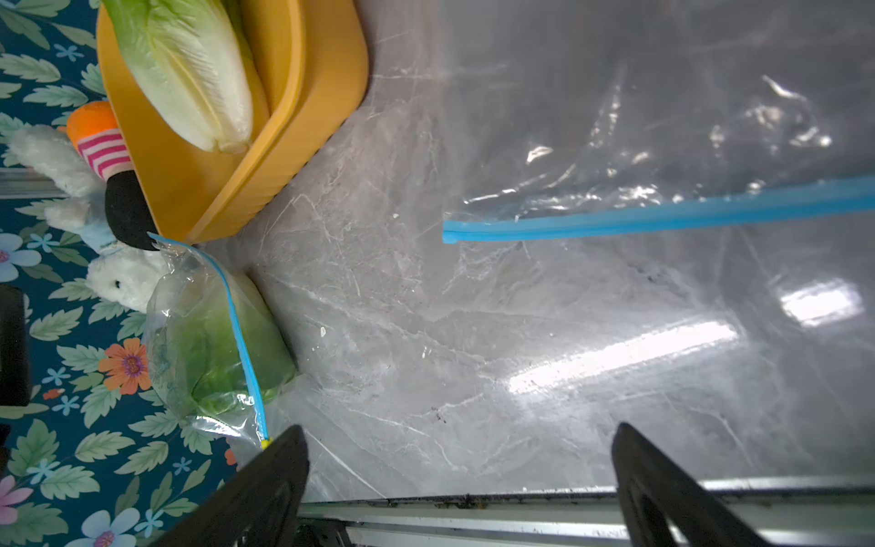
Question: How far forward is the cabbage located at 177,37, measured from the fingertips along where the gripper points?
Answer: Around 20.9 cm forward.

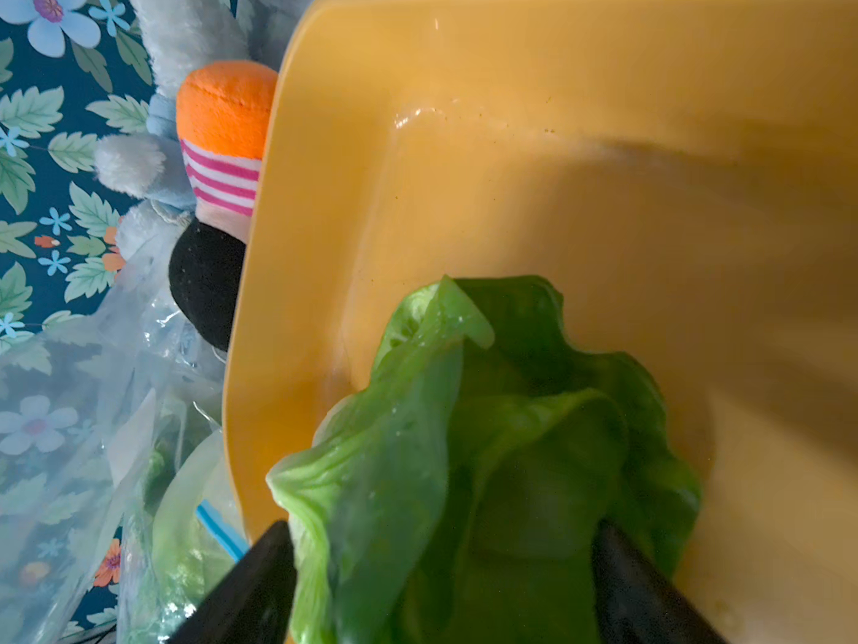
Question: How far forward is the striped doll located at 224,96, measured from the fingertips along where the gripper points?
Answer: Around 17.4 cm forward.

